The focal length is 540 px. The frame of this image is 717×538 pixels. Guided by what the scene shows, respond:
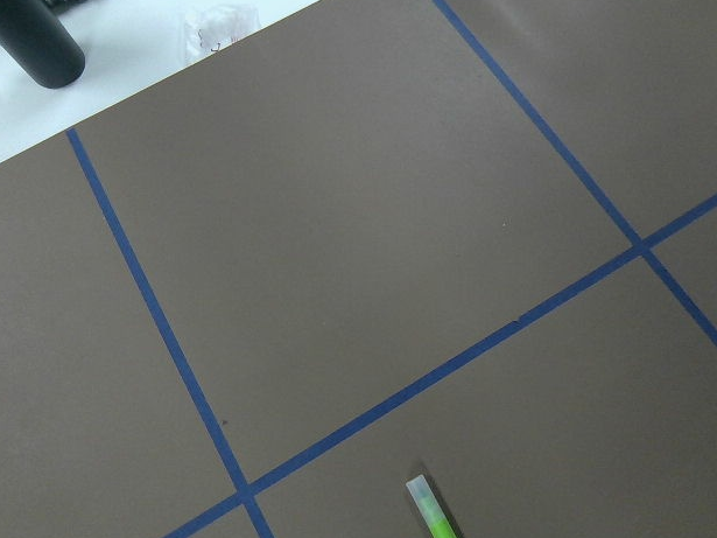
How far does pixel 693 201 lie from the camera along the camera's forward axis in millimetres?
497

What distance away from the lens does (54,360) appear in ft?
1.59

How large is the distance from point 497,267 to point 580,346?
0.317 ft

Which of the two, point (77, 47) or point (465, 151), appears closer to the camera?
point (465, 151)

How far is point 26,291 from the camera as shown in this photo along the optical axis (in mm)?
506

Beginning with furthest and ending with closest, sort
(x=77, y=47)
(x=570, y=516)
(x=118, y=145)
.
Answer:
(x=77, y=47) → (x=118, y=145) → (x=570, y=516)

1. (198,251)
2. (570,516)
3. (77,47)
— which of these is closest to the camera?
(570,516)

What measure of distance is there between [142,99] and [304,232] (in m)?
0.23

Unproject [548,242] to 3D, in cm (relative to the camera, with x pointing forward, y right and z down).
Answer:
(49.2, 17.3, -2.4)

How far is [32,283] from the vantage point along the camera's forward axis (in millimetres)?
509

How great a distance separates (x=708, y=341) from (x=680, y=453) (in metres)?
0.10

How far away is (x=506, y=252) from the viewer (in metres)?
0.49

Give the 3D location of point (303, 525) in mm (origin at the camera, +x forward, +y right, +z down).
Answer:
(431, -44, 205)

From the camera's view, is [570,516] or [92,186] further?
[92,186]

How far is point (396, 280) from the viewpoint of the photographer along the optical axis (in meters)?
0.49

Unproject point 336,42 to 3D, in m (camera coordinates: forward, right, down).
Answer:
(0.573, -0.023, -0.239)

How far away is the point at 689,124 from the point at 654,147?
0.147 ft

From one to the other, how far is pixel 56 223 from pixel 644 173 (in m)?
0.56

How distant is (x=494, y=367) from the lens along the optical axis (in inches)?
18.16

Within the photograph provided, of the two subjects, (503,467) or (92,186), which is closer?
(503,467)

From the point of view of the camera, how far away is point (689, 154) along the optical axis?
0.51 metres

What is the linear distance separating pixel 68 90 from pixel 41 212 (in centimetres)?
24.9

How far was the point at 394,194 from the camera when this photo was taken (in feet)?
1.69
